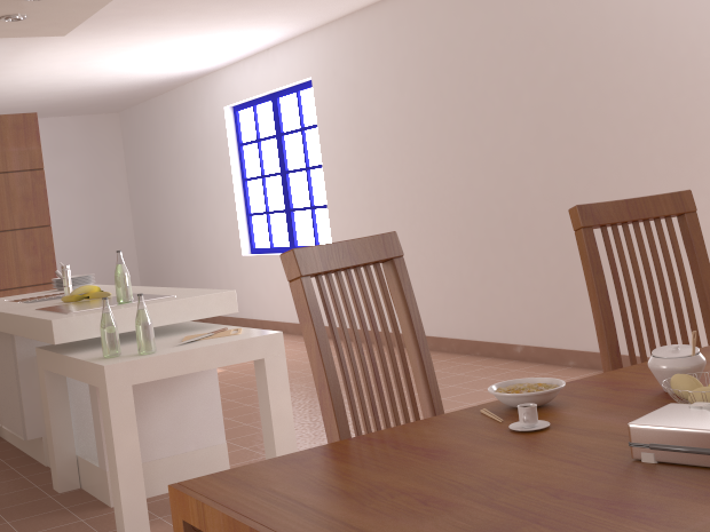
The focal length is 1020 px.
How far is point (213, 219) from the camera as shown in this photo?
33.3 ft

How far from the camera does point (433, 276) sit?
7.10 m

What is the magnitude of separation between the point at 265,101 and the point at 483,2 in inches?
128

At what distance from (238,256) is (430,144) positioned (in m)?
3.36

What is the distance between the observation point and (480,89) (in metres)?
6.38

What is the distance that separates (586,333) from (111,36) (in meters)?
3.87

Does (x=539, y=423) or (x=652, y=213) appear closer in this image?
(x=539, y=423)

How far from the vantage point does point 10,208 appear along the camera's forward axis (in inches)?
270

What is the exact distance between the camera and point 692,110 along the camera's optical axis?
16.6 feet

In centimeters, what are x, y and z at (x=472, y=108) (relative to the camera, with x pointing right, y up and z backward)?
(75, 101, -648)

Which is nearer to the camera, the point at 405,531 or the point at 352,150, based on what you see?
the point at 405,531

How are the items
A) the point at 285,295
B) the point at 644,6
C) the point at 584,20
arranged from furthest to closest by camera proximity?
the point at 285,295, the point at 584,20, the point at 644,6

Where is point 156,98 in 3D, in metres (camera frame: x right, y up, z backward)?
(-2.19, 1.84, -11.02)

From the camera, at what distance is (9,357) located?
499 centimetres

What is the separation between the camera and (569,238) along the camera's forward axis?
591 centimetres

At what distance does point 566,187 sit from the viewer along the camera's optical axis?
5876mm

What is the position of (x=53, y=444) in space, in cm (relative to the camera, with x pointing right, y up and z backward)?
(-133, -79, -445)

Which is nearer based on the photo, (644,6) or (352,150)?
(644,6)

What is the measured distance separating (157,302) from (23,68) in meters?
4.50

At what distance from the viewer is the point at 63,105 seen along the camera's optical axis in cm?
1075

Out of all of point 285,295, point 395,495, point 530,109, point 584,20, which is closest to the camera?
point 395,495

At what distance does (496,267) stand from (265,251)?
3.44 metres

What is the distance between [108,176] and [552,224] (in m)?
7.35
